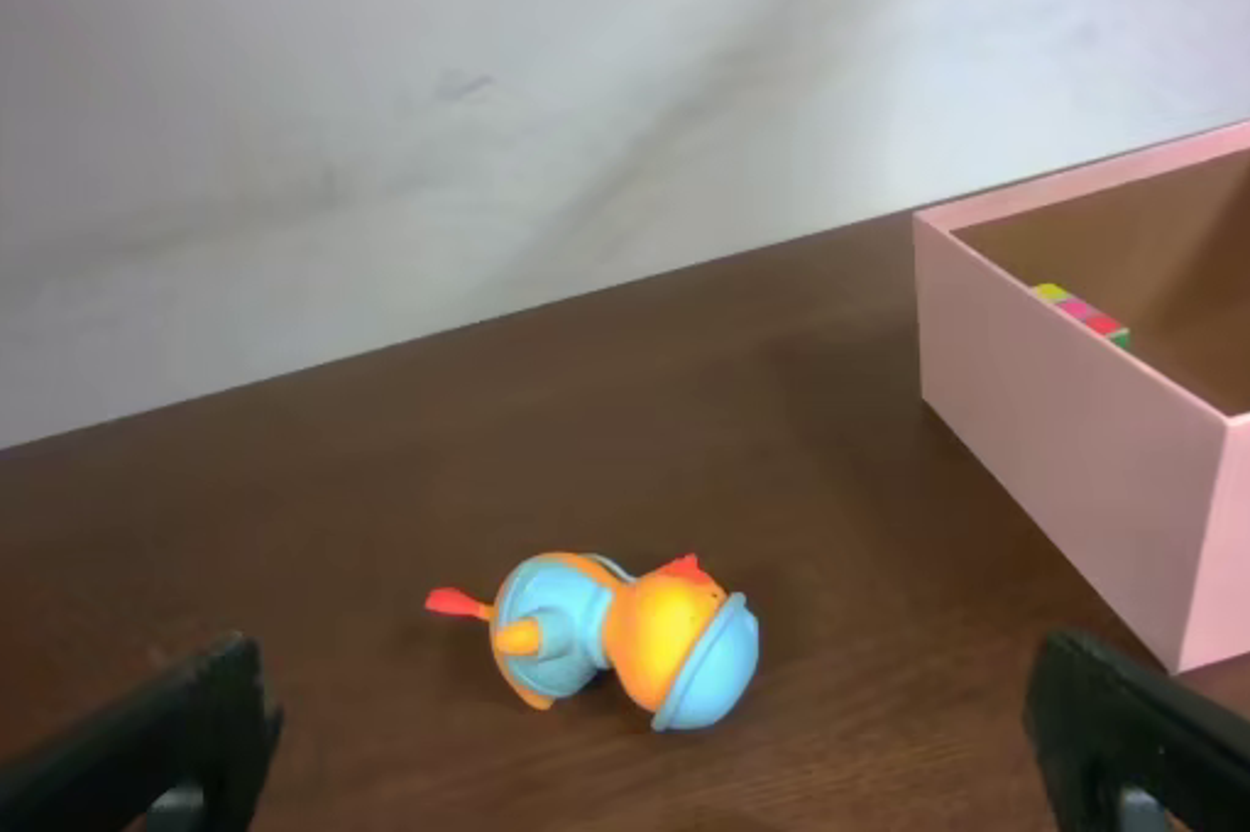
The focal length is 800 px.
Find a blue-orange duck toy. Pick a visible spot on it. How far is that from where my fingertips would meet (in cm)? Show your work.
Where the fingertips would meet: at (652, 674), depth ≈ 9.5 cm
Blue-orange duck toy: at (583, 620), depth ≈ 27.7 cm
Ahead = object depth - fingertip depth = 27.7 - 9.5 = 18.2 cm
Right of the fingertips ≈ -2.6 cm
Down from the fingertips ≈ 4.5 cm
Total distance = √(ahead² + right² + down²) = √(18.2² + (-2.6)² + 4.5²) = 18.9 cm
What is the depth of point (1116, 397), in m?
0.24
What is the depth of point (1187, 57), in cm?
60.5
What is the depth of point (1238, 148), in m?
0.37
